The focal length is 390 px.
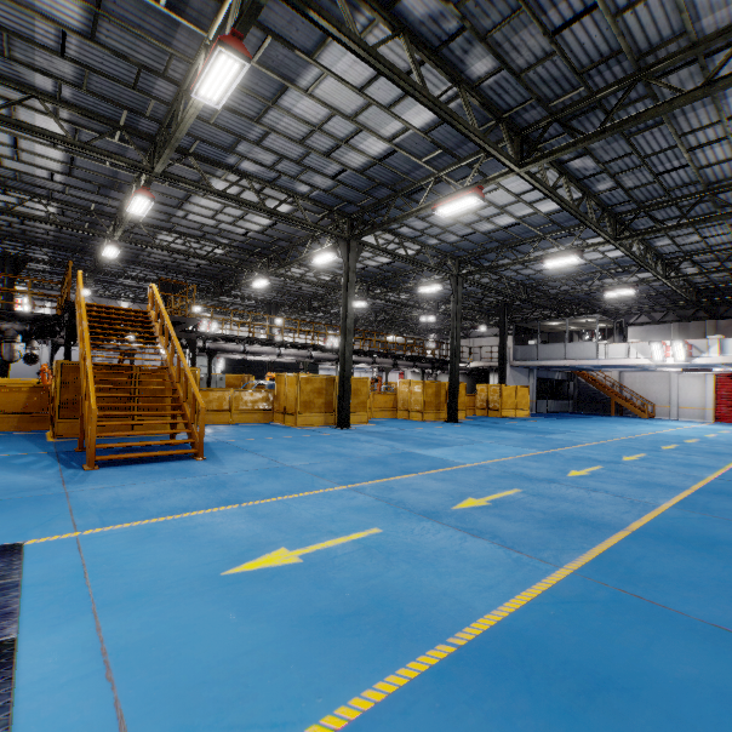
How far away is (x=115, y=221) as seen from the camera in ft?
57.7

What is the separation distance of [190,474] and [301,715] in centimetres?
617

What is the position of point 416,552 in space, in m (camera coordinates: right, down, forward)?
(0.57, 2.14, 4.42)

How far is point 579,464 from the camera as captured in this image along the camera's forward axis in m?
10.3

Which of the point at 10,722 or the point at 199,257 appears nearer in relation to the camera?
the point at 10,722

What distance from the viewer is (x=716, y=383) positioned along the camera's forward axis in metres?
30.6

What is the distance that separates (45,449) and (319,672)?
1024cm

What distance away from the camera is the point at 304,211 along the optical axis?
15.3 m

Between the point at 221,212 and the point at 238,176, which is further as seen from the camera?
the point at 221,212

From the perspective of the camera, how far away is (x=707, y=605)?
11.7 ft

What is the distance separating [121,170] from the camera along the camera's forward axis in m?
13.7

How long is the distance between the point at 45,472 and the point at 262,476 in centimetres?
406

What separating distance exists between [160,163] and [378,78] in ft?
21.5

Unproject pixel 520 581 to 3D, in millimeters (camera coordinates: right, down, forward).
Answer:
(1542, 2156, 3856)

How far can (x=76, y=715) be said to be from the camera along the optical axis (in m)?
2.09

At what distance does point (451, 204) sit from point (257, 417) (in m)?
11.6

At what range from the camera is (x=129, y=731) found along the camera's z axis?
201 cm

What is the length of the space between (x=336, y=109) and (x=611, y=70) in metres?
6.49

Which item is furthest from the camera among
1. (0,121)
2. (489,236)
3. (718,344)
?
(718,344)

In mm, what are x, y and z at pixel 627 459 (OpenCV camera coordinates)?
(7616, 2758, 11396)

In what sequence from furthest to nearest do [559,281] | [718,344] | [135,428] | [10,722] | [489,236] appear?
[559,281] → [718,344] → [489,236] → [135,428] → [10,722]

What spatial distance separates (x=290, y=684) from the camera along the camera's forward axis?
2.39 m

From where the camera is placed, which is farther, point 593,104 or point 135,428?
point 135,428
